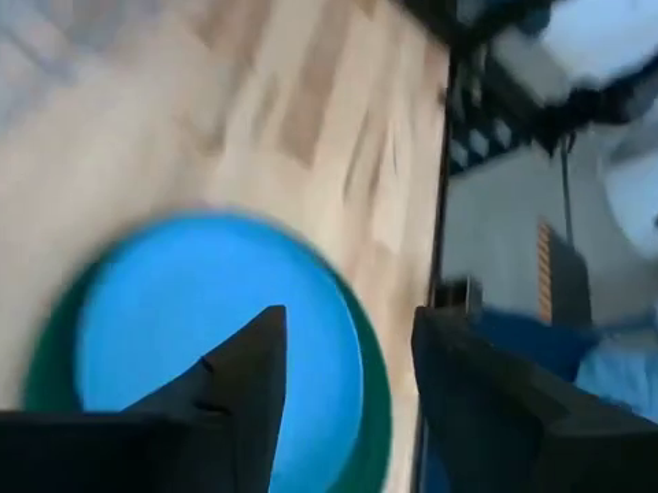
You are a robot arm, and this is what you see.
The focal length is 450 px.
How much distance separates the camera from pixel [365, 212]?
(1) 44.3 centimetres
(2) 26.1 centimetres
1
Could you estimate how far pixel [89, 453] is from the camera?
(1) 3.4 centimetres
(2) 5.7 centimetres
1
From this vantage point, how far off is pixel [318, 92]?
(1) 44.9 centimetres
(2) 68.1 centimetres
1
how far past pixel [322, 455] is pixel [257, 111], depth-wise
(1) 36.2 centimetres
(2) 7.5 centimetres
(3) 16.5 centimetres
2
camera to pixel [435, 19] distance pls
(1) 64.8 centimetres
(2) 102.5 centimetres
1
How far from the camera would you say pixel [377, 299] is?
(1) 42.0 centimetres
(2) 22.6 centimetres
1
